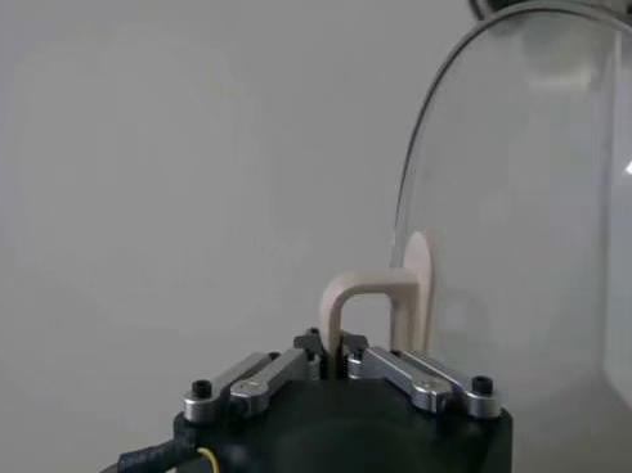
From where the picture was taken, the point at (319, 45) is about 22 in away.
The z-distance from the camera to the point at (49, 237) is 25 in.
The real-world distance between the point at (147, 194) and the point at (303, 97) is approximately 11 in.
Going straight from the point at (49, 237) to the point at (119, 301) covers 6 in.
